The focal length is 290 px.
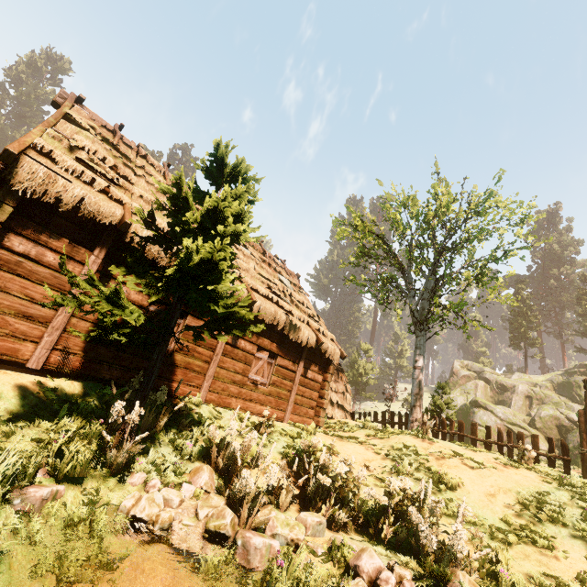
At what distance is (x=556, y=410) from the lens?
2877cm

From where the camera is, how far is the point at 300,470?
20.2 ft

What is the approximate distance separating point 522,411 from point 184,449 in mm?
44874

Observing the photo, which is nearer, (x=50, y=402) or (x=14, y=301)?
(x=50, y=402)

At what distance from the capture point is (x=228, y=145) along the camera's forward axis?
656 cm

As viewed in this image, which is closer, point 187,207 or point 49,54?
point 187,207

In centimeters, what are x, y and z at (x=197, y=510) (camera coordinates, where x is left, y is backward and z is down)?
(133, -407, 301)

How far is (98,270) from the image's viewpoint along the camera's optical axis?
667 cm

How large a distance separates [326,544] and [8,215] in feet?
25.3

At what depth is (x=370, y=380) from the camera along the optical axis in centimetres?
4628

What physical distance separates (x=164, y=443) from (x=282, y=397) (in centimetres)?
587

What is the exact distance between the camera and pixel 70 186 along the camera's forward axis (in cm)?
602

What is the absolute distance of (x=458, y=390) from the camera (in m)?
41.7

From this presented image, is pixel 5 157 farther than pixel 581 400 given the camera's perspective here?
No

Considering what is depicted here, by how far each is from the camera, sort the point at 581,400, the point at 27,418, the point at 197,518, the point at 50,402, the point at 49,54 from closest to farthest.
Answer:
the point at 197,518
the point at 27,418
the point at 50,402
the point at 581,400
the point at 49,54

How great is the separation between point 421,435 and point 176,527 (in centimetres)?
948

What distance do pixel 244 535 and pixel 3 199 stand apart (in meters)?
6.90

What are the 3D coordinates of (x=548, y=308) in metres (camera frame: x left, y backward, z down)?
(-53.01, -60.91, 3.14)

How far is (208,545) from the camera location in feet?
12.1

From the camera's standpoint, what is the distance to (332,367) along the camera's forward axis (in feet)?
43.1

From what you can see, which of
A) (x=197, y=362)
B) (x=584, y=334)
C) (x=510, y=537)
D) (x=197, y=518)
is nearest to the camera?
(x=197, y=518)

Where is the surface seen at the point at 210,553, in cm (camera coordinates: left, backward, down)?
(102, -360, 319)

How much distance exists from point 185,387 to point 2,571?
567 cm
